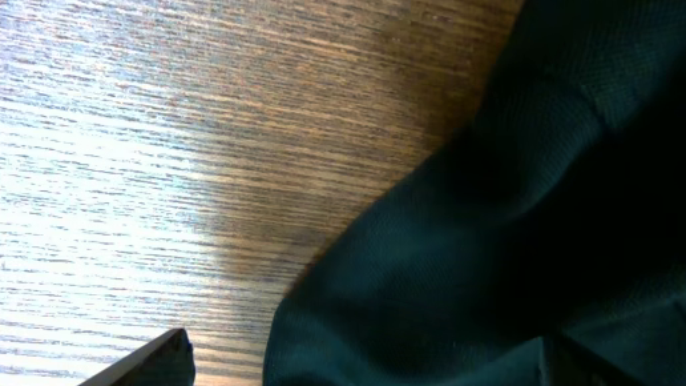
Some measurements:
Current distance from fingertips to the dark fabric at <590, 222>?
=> 5.9 cm
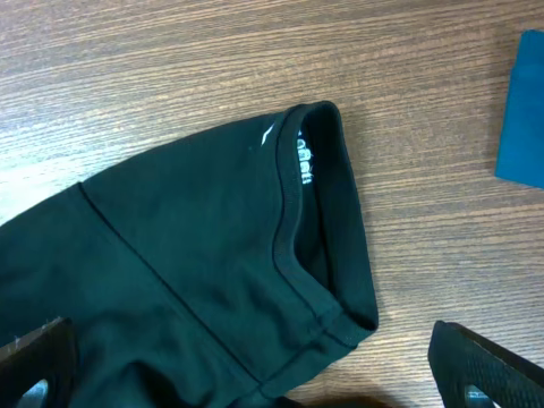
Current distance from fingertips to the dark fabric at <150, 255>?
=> 15.1 cm
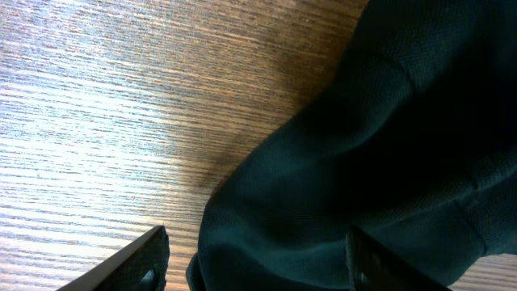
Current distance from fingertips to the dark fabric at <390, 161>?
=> 5.8 cm
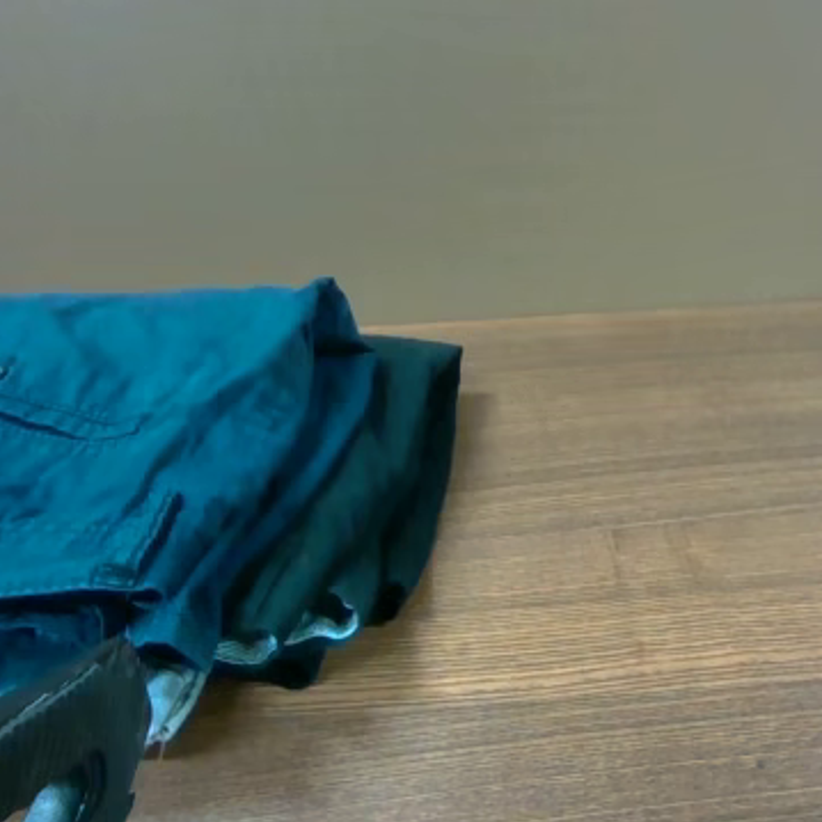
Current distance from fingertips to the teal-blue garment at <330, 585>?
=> 20.4 cm
